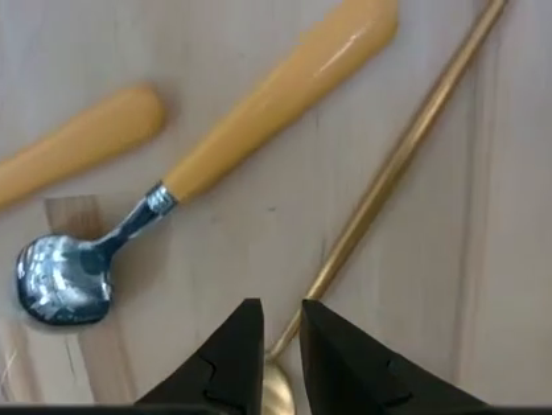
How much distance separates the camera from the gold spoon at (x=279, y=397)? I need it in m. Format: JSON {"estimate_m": 0.182}
